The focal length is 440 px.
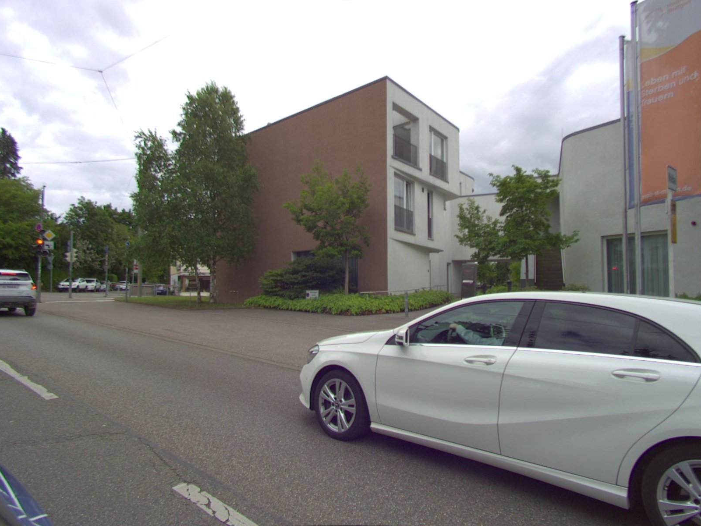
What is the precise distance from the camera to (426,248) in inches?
890

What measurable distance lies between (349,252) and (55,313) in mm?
12290

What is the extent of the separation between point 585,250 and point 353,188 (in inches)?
372

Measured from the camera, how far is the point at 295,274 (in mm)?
19346

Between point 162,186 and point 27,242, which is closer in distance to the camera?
point 162,186

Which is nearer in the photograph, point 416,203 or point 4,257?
point 416,203

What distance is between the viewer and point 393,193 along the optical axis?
1956cm

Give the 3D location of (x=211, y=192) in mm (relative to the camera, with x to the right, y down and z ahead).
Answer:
(-7260, -3573, 22793)

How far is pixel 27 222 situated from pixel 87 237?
12.6 meters

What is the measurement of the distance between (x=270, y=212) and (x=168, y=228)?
6.46 m

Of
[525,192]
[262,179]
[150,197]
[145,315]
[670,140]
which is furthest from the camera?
[262,179]

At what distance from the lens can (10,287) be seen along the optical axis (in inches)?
582

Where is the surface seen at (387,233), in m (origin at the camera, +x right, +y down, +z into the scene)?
(1.60, -1.22, 18.97)

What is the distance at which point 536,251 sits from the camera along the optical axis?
16163mm

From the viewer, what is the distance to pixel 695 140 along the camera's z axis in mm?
7631

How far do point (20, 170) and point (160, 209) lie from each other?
197 ft

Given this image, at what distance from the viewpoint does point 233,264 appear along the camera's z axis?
2232cm

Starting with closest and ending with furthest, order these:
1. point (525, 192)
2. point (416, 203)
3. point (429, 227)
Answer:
point (525, 192) < point (416, 203) < point (429, 227)

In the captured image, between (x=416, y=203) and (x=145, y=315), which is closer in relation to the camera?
(x=145, y=315)

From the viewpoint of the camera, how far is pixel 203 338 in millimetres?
11388

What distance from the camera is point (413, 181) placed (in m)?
21.6

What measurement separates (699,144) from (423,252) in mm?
16029

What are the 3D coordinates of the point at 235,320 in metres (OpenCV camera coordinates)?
(-4.19, 2.05, 15.92)
